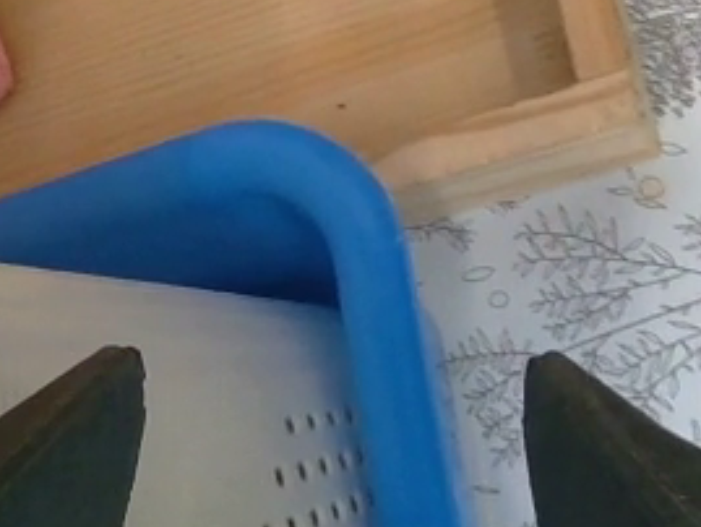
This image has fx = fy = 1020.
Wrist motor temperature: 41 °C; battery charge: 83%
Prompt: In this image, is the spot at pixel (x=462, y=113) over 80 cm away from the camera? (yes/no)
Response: No.

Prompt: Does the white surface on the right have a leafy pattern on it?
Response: Yes, it has leafy branches drawn on it.

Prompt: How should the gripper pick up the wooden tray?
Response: Grip its raised edge and keep it level.

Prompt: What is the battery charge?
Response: It is 83%.

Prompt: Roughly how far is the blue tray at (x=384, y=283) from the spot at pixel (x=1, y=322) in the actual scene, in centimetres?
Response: ~9.5 cm.

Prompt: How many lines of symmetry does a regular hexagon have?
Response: A regular hexagon has six lines of symmetry.

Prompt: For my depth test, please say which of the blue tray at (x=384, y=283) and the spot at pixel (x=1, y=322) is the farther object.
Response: The blue tray at (x=384, y=283).

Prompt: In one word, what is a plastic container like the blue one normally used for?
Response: Storage

